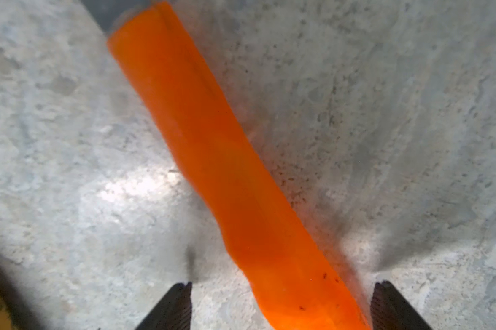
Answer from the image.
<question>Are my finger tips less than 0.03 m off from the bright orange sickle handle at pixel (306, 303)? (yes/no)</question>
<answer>yes</answer>
